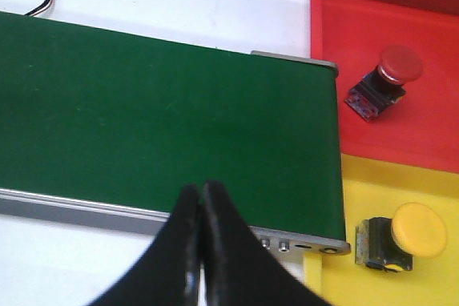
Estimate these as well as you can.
(1) Estimate the yellow button near 419,230's real width, not how big it looks in the image.
A) 3.7 cm
B) 7.3 cm
Solution: A
(2) the red button near 400,66, width
A) 3.7 cm
B) 2.3 cm
Solution: A
(3) What's the distance from my viewpoint to the red tray near 367,8?
A) 48.7 cm
B) 28.8 cm
Solution: A
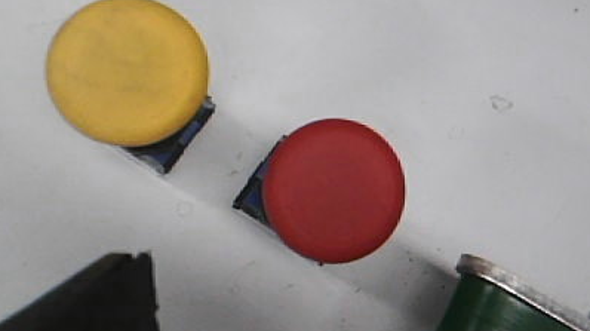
(4) What's the distance from my viewpoint to the yellow button near 128,66?
A) 18.3 cm
B) 28.2 cm
Solution: A
